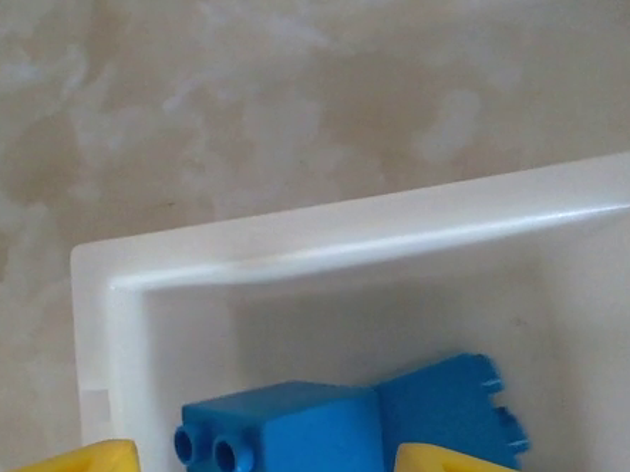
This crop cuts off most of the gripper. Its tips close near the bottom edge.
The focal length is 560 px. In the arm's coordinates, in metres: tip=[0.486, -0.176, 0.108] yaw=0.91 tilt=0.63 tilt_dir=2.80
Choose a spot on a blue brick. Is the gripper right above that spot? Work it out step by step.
Blue brick: at (300, 468)
Where the gripper would land: (294, 445)
Offset right in the image ~ 0.001 m
Offset up in the image ~ -0.006 m
Image right, in the arm's axes = (cos(yaw), sin(yaw)) = (cos(0.91), sin(0.91)) = (0.614, 0.790)
Image up, in the arm's axes = (-sin(yaw), cos(yaw)) = (-0.790, 0.614)
Move = offset right * image right + offset up * image up = 0.001 * (0.614, 0.790) + (-0.006) * (-0.790, 0.614) = (0.005, -0.003) m
Target = tip + move = (0.486, -0.176) + (0.005, -0.003) = (0.491, -0.179) m
Distance to move = sqrt(0.005**2 + (-0.003)**2) = 0.006 m
Lined up (within 0.02 m)? 0.006 < 0.02, so yes
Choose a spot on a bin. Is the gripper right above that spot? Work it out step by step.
Bin: at (357, 236)
Where the gripper would land: (294, 445)
Offset right in the image ~ 0.015 m
Offset up in the image ~ 0.041 m
Image right, in the arm's axes = (cos(yaw), sin(yaw)) = (cos(0.91), sin(0.91)) = (0.614, 0.790)
Image up, in the arm's axes = (-sin(yaw), cos(yaw)) = (-0.790, 0.614)
Move = offset right * image right + offset up * image up = 0.015 * (0.614, 0.790) + 0.041 * (-0.790, 0.614) = (-0.023, 0.037) m
Target = tip + move = (0.486, -0.176) + (-0.023, 0.037) = (0.463, -0.139) m
Distance to move = sqrt((-0.023)**2 + 0.037**2) = 0.044 m
Lined up (within 0.02 m)? 0.044 >= 0.02, so no
